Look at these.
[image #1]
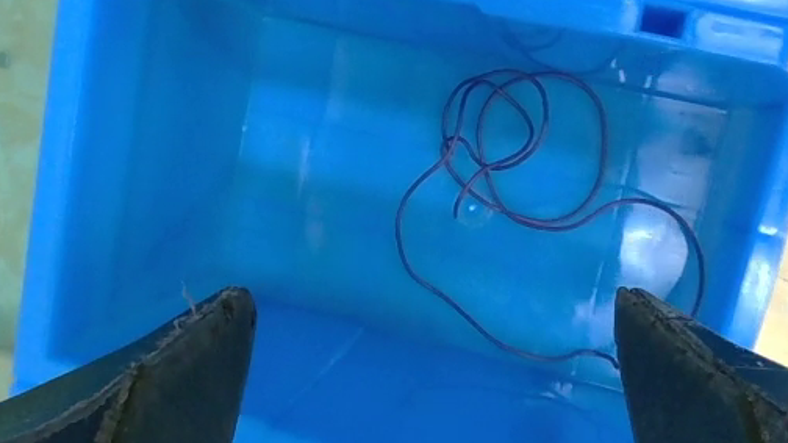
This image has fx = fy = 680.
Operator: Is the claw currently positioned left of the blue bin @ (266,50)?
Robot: No.
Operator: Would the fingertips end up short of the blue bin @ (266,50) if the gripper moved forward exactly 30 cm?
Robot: No.
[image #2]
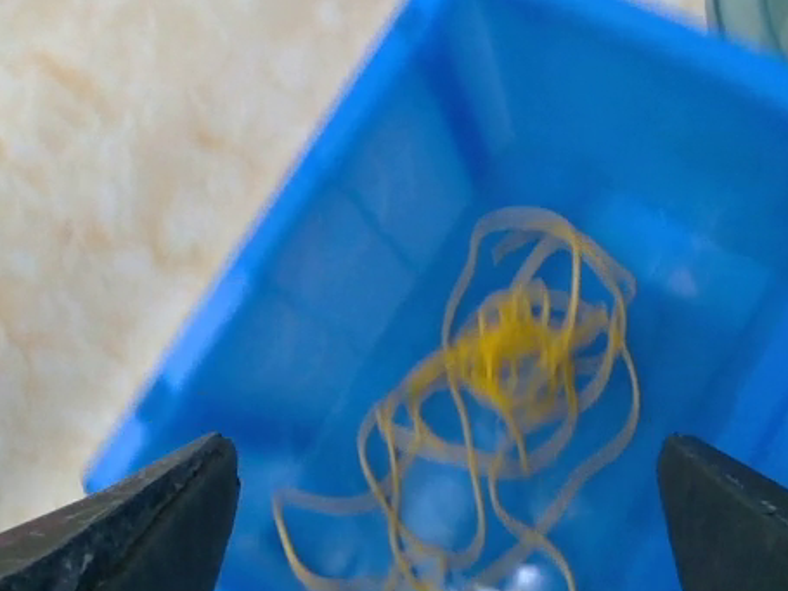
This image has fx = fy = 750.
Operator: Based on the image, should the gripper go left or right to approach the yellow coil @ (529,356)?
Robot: right
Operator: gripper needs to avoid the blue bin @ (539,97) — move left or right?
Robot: left
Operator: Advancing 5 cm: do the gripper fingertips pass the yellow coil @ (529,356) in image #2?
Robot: No.
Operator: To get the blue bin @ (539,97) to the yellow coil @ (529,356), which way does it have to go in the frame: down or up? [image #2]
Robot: down
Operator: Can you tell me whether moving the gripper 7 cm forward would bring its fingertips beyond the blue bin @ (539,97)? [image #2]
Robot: No.
